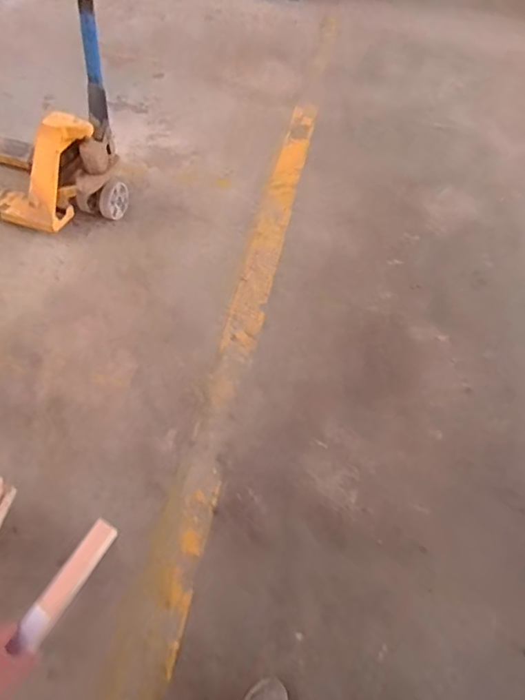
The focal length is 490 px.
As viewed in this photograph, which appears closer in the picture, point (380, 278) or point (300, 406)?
point (300, 406)

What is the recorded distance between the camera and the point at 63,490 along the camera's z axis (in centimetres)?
161.1

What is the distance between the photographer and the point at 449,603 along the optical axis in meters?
1.466

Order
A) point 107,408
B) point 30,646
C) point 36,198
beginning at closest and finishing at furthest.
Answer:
point 30,646, point 107,408, point 36,198

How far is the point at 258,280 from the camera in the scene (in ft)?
7.383

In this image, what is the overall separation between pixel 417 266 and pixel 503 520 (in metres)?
1.229

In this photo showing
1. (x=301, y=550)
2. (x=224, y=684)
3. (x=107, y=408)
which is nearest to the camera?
(x=224, y=684)

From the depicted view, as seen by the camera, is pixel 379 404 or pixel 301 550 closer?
pixel 301 550

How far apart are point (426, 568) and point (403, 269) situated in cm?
134.2

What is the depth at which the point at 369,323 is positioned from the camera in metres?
2.121

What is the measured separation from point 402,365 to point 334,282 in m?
0.502

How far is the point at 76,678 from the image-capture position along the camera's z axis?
128.3 cm

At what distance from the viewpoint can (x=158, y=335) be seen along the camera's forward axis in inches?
80.89

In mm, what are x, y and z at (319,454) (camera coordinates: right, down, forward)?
(207, 380, 1779)

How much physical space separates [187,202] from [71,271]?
2.406ft

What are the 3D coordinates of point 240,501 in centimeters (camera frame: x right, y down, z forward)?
(-7.4, 50.1, 161.8)

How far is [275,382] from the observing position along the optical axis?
1931mm

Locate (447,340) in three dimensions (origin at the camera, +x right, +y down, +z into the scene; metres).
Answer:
(0.815, -0.041, 2.155)

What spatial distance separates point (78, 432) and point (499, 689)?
4.965 feet

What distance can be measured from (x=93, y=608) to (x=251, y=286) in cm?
138.7

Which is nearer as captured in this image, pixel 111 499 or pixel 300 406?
pixel 111 499

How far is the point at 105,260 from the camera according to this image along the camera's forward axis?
2289 mm

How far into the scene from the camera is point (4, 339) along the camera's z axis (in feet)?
6.469
